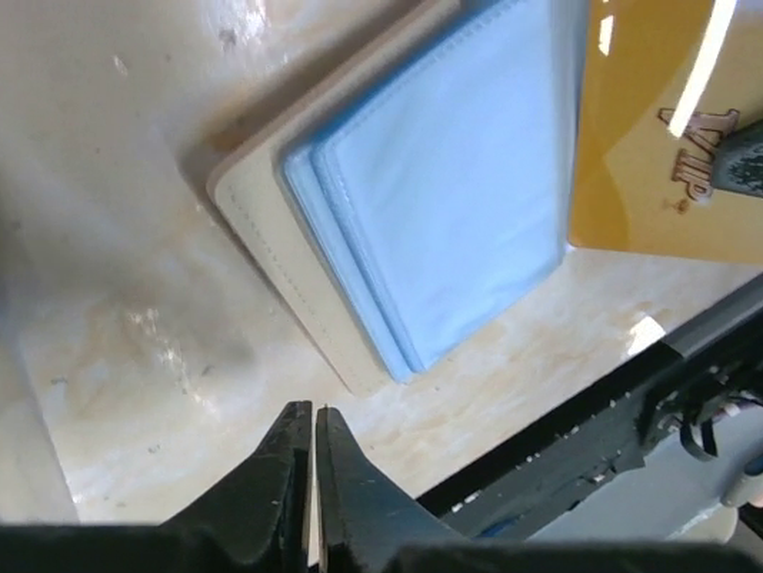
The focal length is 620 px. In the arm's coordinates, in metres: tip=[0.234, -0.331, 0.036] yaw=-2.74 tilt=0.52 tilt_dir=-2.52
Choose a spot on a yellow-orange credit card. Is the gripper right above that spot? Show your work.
Yellow-orange credit card: at (702, 65)
Spot straight below the gripper: (266, 361)
Error right in the picture ≈ 0.091 m
Error up in the picture ≈ 0.071 m
Picture right, in the arm's axes = (cos(yaw), sin(yaw)) = (cos(-2.74), sin(-2.74)) = (-0.920, -0.391)
Picture up, in the arm's axes = (-sin(yaw), cos(yaw)) = (0.391, -0.920)
Move = error right × picture right + error up × picture up = 0.091 × (-0.920, -0.391) + 0.071 × (0.391, -0.920) = (-0.056, -0.101) m
New position = tip + move = (0.234, -0.331) + (-0.056, -0.101) = (0.178, -0.432) m
Length of the move = √((-0.056)² + (-0.101)²) = 0.115 m
Lined up (within 0.02 m)? 0.115 ≥ 0.02, so no
